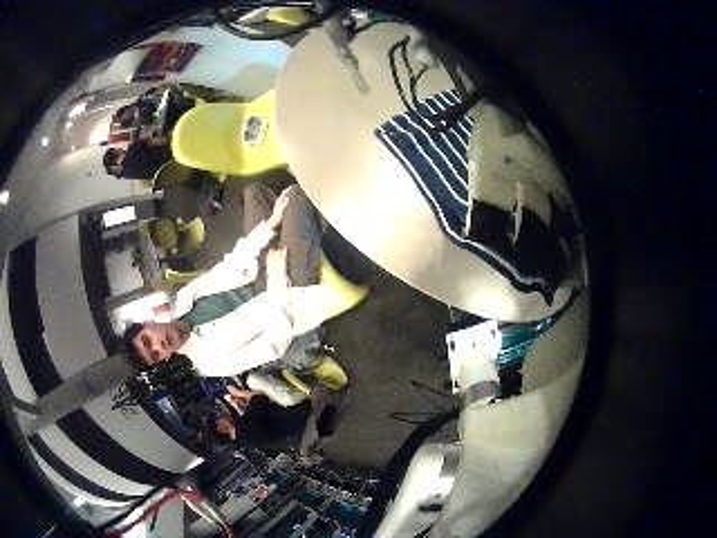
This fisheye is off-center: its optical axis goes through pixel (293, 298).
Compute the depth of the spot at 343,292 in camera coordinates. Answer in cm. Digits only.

73.6

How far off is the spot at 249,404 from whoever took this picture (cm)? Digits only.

107.3

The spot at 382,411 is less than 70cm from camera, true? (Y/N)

N.

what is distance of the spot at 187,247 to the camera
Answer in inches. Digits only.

88.3

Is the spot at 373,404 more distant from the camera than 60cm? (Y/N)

Y.

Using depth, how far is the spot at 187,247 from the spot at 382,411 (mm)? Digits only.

3253

